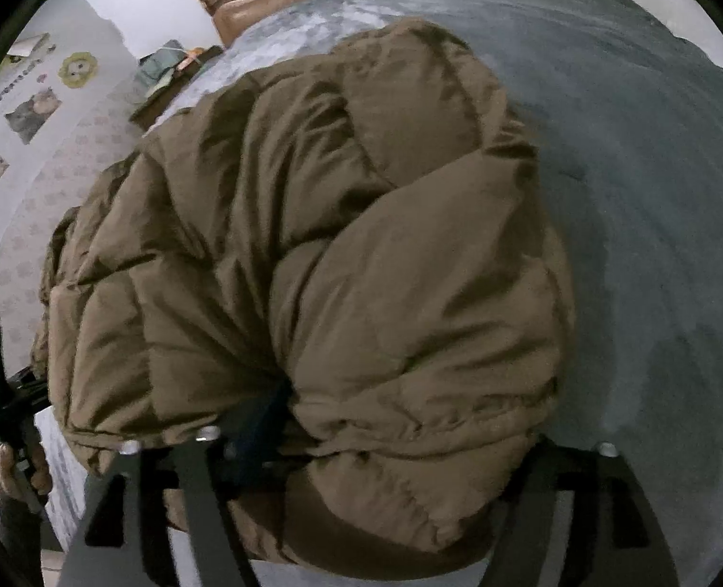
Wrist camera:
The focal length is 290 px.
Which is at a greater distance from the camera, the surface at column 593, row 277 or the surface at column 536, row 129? the surface at column 536, row 129
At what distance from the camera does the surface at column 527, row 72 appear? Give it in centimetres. 19.5 centimetres
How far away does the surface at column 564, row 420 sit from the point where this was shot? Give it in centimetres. 9.8 centimetres
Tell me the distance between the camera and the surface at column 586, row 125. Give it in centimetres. 14.9 centimetres
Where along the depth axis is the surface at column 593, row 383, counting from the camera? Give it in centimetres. 9.8 centimetres
